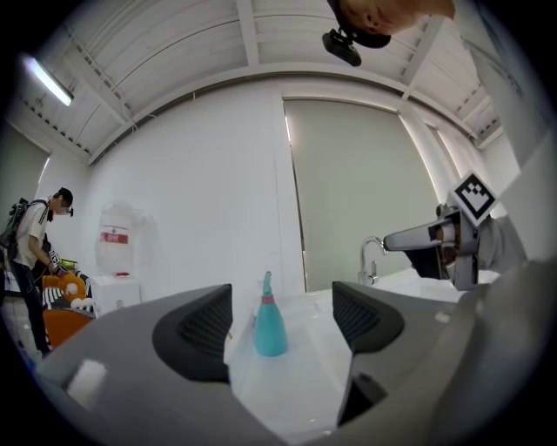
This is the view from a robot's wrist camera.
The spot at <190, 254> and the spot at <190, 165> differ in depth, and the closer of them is the spot at <190, 254>.
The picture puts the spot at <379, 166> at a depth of 875mm.
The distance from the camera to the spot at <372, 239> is 463mm.
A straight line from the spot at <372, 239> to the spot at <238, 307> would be 645mm long.
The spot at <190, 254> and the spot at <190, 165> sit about 575mm from each other.
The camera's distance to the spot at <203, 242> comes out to 603mm.
